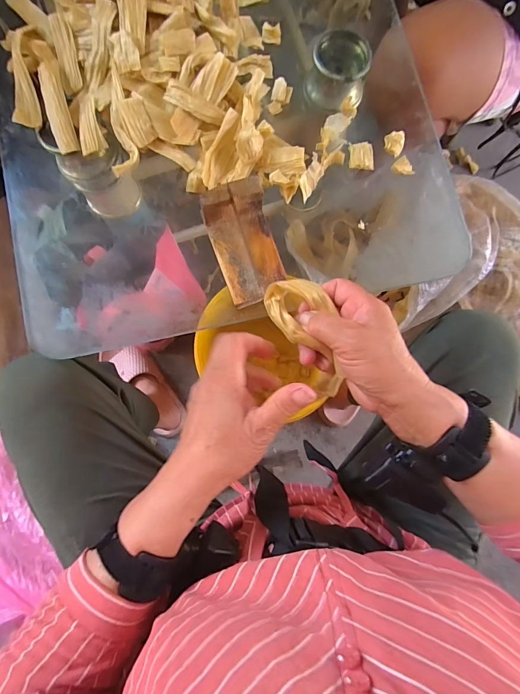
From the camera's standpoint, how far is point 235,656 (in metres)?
0.183

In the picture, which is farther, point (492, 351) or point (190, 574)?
point (492, 351)

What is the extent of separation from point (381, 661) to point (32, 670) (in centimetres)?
22.4

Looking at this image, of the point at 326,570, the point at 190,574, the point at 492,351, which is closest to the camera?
the point at 326,570

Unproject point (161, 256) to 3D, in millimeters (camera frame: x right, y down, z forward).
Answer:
(-160, -147, 577)

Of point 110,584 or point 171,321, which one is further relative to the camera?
point 171,321

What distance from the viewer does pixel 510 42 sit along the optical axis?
0.511 metres

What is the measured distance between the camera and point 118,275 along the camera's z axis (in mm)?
643

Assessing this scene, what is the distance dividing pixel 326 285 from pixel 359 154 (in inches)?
7.99

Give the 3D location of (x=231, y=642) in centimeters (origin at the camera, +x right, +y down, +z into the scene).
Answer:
(-1.5, 16.0, 19.1)

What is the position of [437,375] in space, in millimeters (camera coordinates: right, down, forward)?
(205, 33, 407)

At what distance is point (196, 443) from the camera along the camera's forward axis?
10.22 inches

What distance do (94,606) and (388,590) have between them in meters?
0.196

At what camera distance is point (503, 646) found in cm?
17.5

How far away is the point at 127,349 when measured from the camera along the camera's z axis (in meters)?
0.770

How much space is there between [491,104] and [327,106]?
12.30 inches

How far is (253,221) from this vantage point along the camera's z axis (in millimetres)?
376

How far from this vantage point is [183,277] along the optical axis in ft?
2.203

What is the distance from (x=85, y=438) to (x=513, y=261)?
32.08 inches

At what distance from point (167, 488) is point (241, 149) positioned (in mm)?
338

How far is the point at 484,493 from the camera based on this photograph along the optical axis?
0.869 feet

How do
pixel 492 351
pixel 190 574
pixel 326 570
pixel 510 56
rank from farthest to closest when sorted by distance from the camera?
pixel 510 56 > pixel 492 351 > pixel 190 574 > pixel 326 570

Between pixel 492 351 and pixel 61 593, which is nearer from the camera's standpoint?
pixel 61 593
